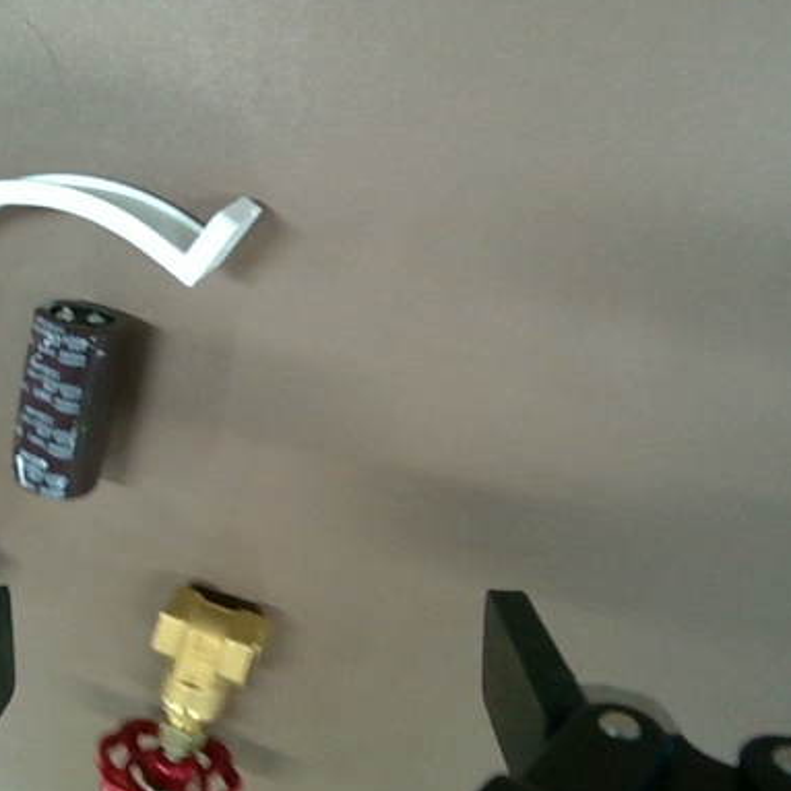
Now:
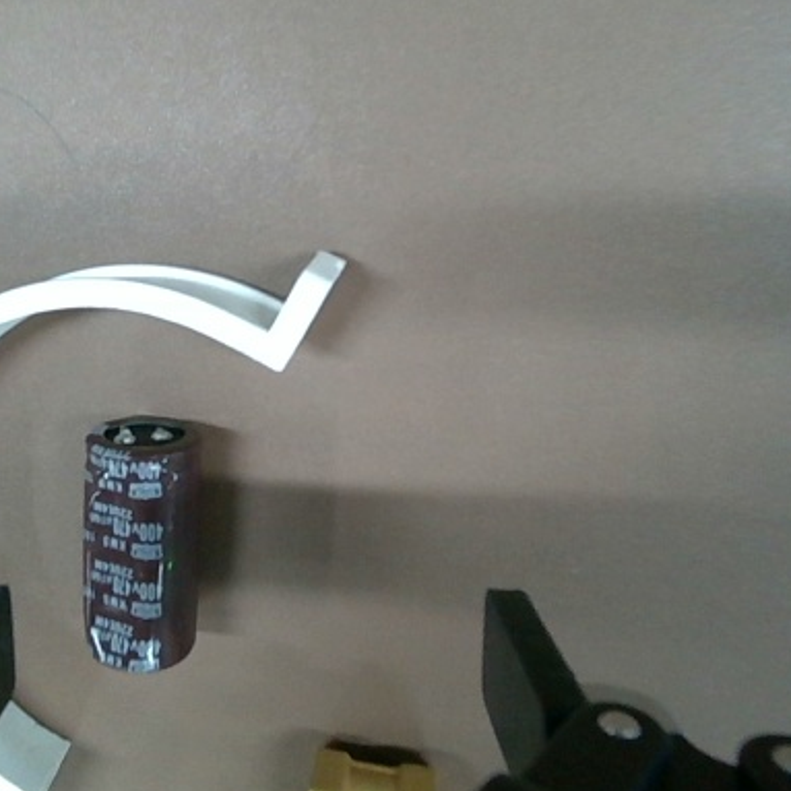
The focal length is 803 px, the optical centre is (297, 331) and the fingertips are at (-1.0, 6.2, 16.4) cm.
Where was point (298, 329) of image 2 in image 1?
[210, 258]
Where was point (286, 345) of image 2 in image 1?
[197, 268]
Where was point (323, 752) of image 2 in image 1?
[182, 589]
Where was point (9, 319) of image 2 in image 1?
out of view
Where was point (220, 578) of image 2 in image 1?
[123, 439]
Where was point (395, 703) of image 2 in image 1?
[247, 563]
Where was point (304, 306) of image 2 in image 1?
[216, 240]
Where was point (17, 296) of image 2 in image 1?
out of view
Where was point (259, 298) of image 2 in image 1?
[189, 224]
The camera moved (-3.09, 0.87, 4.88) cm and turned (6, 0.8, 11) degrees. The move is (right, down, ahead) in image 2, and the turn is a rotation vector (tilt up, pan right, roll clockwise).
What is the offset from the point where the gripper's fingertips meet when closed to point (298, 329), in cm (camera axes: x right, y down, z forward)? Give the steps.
Same point in image 1: (210, 258)
Lens distortion: small
Without the rotation = (210, 258) rotated by (-6, -0.8, -11) degrees = (195, 361)
Disparity in x = 195 - 298 = -103 px
Pixels from centre = 195 - 297 = -102 px
Depth = (focal length * move right - pixels from centre * move ahead) / disparity = (803 * (-3.09) - (-102) * 4.88) / (-103) = (-2481.27 - (-497.76)) / (-103) = -1983.51 / (-103) = 19.3 cm
Right of the camera = (x - centre x) * depth / focal length = (298 - 297) * 19.3 / 803 = 0.0 cm
Down from the camera = (y - centre y) * depth / focal length = (329 - 331) * 19.3 / 803 = 0.0 cm
Offset = (right, down, depth) - fingertips = (0.0, 0.0, 19.3) - (-1.0, 6.2, 16.4) = (1.0, -6.2, 2.9) cm
If I closed now, would that point be between the fingertips? no
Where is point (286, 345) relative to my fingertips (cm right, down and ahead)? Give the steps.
Same point in image 1: (197, 268)
Lens distortion: small
Without the rotation = (197, 268) rotated by (-6, -0.8, -11) degrees = (184, 373)
Disparity in x = 184 - 286 = -102 px
Pixels from centre = 184 - 297 = -113 px
Depth = (focal length * move right - pixels from centre * move ahead) / disparity = (803 * (-3.09) - (-113) * 4.88) / (-102) = (-2481.27 - (-551.44)) / (-102) = -1929.83 / (-102) = 18.9 cm
Right of the camera = (x - centre x) * depth / focal length = (286 - 297) * 18.9 / 803 = -0.3 cm
Down from the camera = (y - centre y) * depth / focal length = (345 - 331) * 18.9 / 803 = 0.3 cm
Offset = (right, down, depth) - fingertips = (-0.3, 0.3, 18.9) - (-1.0, 6.2, 16.4) = (0.7, -5.9, 2.5) cm
If I closed now, would that point be between the fingertips? no
